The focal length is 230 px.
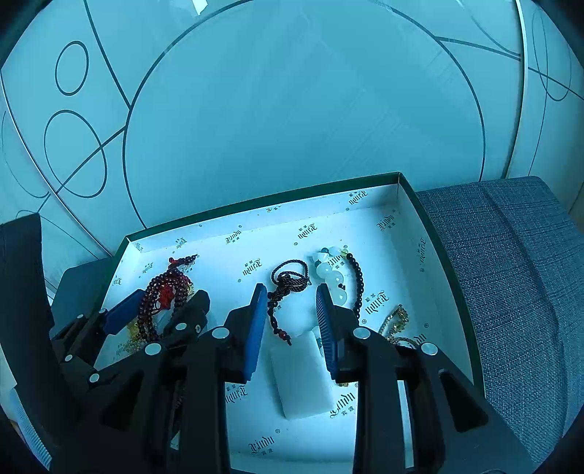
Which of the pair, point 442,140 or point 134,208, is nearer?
point 442,140

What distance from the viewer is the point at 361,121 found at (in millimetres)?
190

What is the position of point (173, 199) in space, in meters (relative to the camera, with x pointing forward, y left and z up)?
(0.256, 0.151, 0.045)

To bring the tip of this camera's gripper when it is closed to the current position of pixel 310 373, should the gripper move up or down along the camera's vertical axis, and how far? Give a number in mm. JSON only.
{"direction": "down", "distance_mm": 52}

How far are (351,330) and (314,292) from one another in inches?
3.41

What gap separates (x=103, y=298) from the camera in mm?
186

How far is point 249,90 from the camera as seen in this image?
0.167m

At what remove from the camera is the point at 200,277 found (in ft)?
0.672

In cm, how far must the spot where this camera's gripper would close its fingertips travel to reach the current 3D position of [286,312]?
3.8

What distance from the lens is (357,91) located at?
0.167m

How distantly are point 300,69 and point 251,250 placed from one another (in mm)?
172

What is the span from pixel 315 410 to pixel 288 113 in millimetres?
235

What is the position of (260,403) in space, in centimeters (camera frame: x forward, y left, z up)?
(11.9, 2.1, -11.2)

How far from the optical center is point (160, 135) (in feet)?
0.624

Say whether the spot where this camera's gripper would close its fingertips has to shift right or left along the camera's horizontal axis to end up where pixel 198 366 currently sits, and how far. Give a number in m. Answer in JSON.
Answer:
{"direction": "left", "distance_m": 0.031}

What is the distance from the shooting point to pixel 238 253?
0.212 m

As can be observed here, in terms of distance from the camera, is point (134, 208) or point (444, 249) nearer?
point (444, 249)

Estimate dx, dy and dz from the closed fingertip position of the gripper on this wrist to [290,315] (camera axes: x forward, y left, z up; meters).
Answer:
(0.029, 0.002, -0.022)

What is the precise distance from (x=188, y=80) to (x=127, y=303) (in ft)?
0.663

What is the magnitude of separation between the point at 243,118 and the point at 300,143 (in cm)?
6.1

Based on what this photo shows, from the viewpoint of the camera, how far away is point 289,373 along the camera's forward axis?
12.6cm

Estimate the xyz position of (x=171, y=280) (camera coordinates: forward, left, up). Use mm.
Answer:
(192, 116, -43)

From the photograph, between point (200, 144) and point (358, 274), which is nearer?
point (358, 274)

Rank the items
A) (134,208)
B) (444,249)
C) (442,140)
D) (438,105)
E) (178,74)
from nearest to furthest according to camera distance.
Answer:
(444,249) < (178,74) < (438,105) < (442,140) < (134,208)

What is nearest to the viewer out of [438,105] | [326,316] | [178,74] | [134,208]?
[326,316]

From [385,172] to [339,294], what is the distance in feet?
0.515

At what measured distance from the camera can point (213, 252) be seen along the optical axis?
0.724 feet
